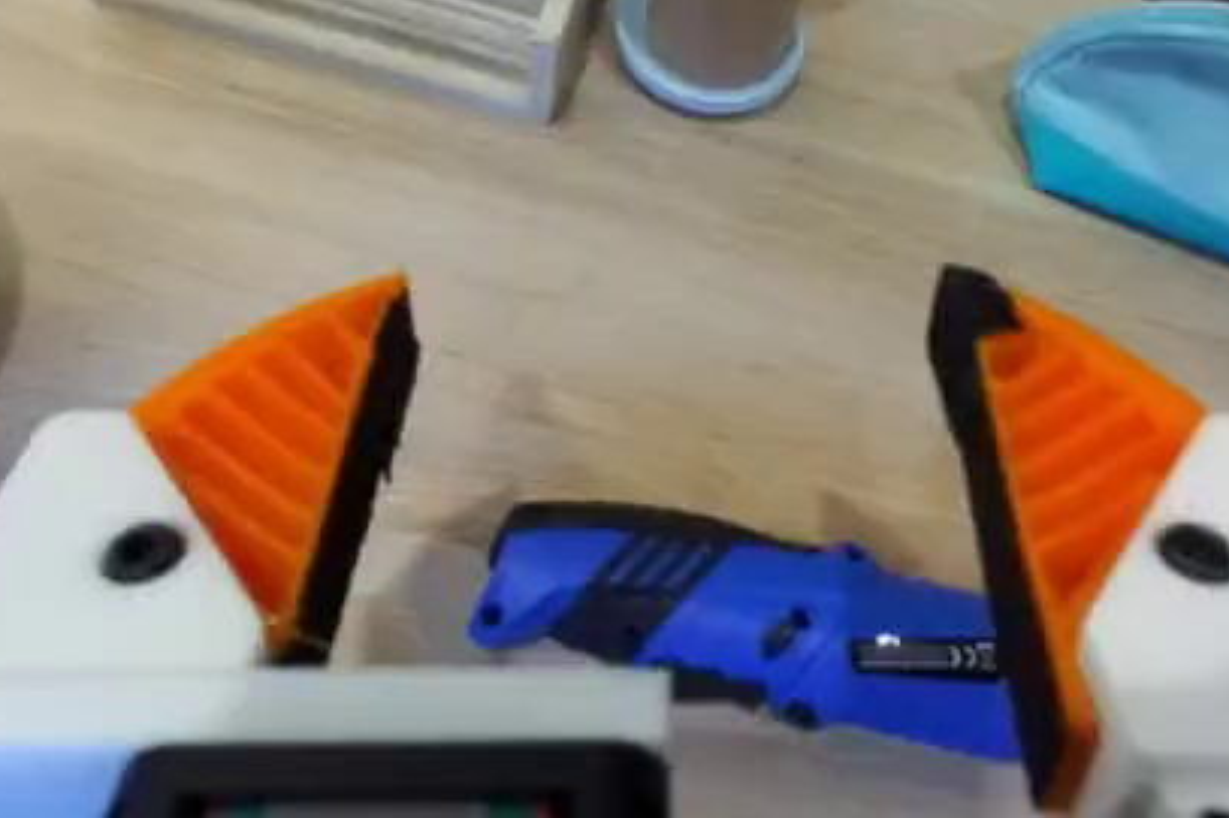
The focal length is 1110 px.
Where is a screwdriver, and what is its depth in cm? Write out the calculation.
Pixel: (726, 611)
Edge pixels: (741, 703), (775, 538)
Apparent size = sqrt((775 - 741)^2 + (703 - 538)^2) = 168 px
Physical size ≈ 4.8 cm
Distance from the camera = focal length * physical size / apparent size = 1110 * 4.8 / 168 = 31.7 cm
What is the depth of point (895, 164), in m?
0.443
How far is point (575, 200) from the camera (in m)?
0.414
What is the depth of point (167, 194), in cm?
39.1
